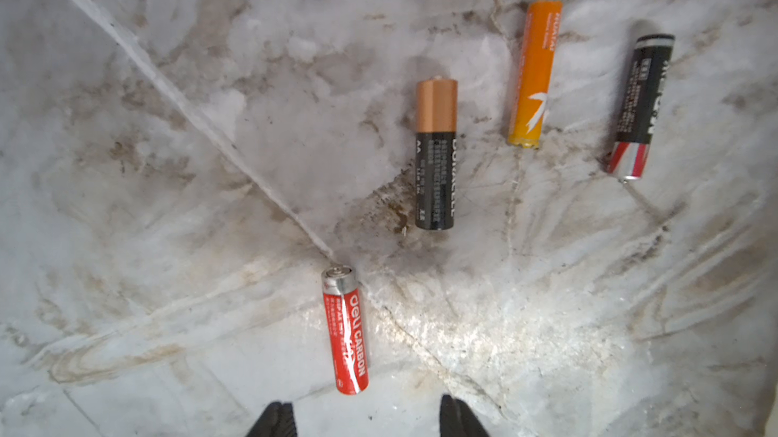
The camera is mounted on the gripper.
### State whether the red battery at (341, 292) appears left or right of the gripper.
left

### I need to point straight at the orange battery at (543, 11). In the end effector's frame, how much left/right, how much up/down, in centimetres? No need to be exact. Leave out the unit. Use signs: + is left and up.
(-6, 9)

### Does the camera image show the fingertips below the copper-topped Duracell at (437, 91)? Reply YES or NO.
YES.

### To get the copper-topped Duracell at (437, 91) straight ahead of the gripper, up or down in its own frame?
up

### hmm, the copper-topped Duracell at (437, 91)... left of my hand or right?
right

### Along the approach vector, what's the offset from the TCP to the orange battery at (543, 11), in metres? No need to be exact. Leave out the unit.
0.07

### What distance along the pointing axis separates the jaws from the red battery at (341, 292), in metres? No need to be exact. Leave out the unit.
0.05

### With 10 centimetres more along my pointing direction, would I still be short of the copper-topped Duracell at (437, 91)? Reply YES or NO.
NO.

